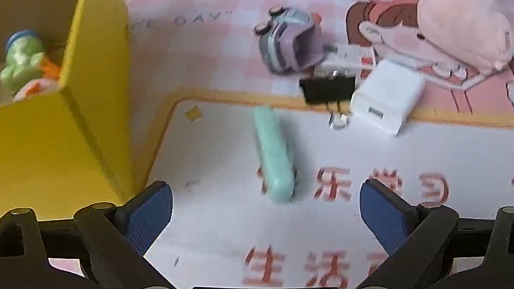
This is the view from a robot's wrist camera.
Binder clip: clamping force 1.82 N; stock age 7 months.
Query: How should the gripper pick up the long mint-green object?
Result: Close the jaws gently across its narrow width near the middle, then lift straight up.
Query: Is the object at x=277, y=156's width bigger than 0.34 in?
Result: Yes
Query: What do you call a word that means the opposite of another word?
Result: An antonym
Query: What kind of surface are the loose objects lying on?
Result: A printed surface with cartoons and Chinese characters
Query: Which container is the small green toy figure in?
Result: The yellow box
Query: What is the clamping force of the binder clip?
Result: 1.82 N
